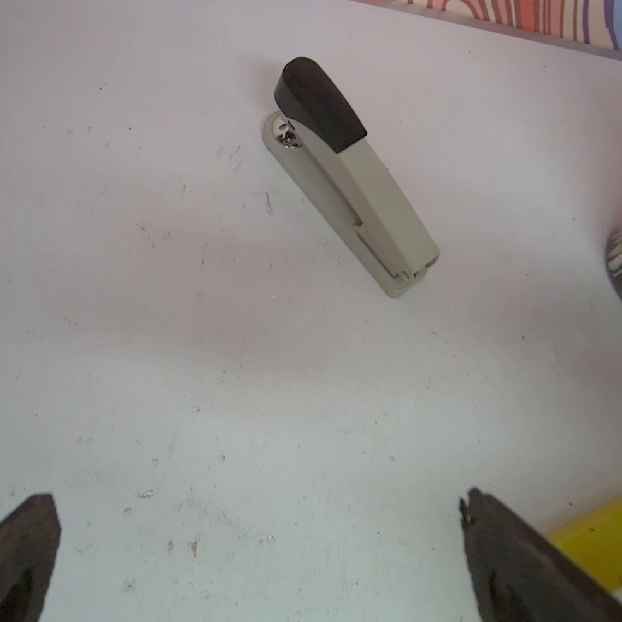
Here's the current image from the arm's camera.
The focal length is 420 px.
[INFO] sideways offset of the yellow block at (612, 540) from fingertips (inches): 7.3 to the right
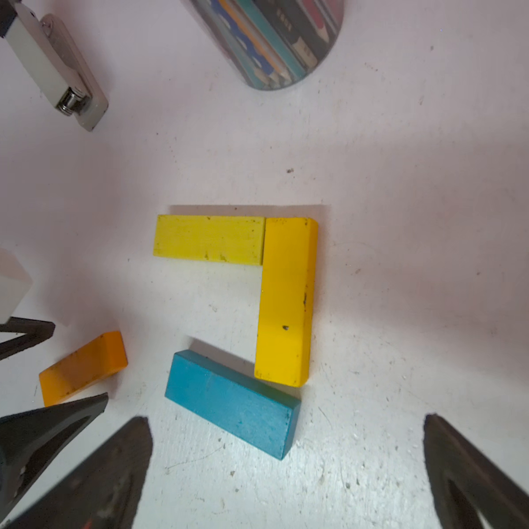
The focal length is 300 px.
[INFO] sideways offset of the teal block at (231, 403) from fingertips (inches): 1.6 to the left
